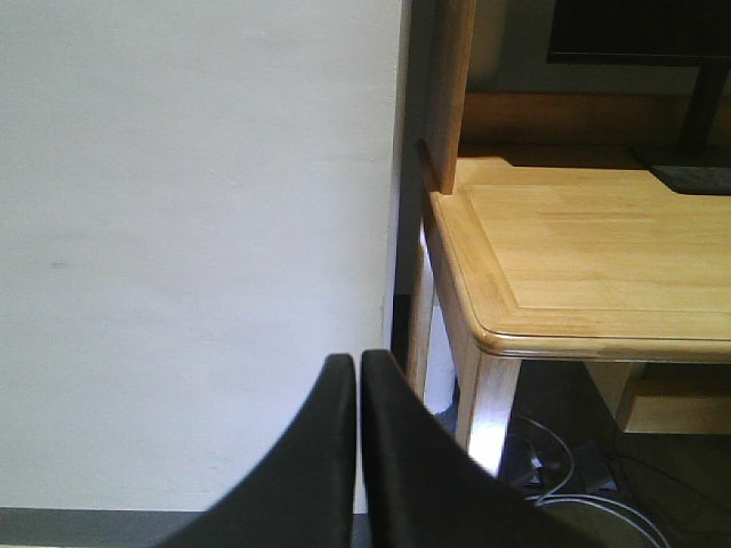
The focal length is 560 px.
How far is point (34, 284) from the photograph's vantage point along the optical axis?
2.624ft

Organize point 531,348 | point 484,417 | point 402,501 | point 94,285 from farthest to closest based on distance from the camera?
point 94,285
point 484,417
point 531,348
point 402,501

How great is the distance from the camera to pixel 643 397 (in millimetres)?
512

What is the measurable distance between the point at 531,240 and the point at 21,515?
1.005m

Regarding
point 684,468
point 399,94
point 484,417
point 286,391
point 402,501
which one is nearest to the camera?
point 402,501

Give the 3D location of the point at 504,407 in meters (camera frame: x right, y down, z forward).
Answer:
(0.142, 0.146, 0.531)

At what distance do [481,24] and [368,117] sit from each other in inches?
12.17

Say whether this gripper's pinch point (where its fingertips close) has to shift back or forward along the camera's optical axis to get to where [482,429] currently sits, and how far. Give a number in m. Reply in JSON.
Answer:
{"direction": "forward", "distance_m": 0.425}

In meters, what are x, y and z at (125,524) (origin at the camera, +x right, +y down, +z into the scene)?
(-0.408, 0.492, 1.027)

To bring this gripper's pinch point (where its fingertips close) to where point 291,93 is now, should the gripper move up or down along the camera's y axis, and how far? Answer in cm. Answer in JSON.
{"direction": "up", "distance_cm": 21.7}

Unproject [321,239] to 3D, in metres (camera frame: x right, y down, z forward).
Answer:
(-0.042, -0.016, 0.761)

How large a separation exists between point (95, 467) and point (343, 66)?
781 millimetres

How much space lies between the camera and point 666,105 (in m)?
0.887

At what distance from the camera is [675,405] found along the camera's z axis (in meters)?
0.512

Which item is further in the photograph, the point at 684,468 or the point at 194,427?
the point at 684,468

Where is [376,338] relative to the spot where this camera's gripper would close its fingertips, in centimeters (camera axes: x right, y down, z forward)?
(3.5, 9.9, 71.6)

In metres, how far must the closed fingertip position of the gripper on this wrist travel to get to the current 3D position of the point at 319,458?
0.043

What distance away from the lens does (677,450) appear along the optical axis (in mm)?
1338

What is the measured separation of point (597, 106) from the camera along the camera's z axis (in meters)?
0.889

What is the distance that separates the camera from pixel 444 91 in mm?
712

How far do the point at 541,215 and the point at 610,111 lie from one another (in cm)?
32.9

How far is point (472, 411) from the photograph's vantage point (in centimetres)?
53.7

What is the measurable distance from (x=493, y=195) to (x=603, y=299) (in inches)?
9.58

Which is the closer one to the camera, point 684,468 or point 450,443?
point 450,443

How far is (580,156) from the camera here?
86.4 centimetres

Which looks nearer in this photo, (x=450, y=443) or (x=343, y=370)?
(x=450, y=443)

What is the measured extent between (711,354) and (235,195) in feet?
1.773
